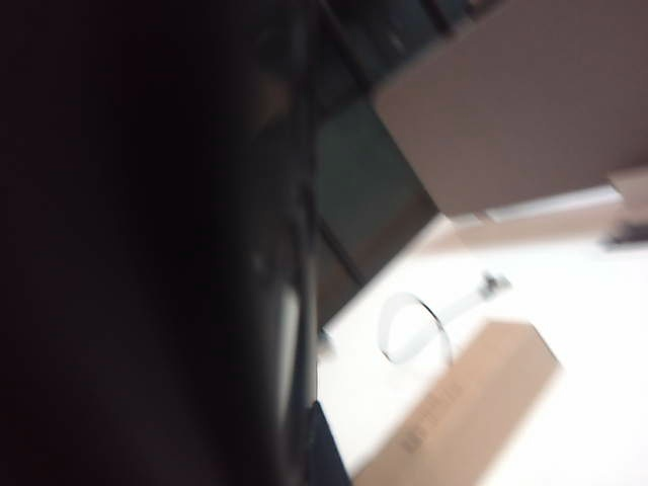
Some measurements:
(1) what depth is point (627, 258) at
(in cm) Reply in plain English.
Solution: The distance between the lens and point (627, 258) is 58.6 cm.
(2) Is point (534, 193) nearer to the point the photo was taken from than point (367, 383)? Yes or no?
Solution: No
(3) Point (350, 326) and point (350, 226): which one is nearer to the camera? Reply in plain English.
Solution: Of point (350, 326) and point (350, 226), the lower depth value goes to point (350, 326).
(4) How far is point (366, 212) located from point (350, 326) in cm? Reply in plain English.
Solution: A string stretched from point (366, 212) to point (350, 326) would measure 264.7 cm.
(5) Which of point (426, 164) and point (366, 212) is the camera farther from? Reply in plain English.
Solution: Comparing point (426, 164) with point (366, 212), the object at greater depth is point (366, 212).
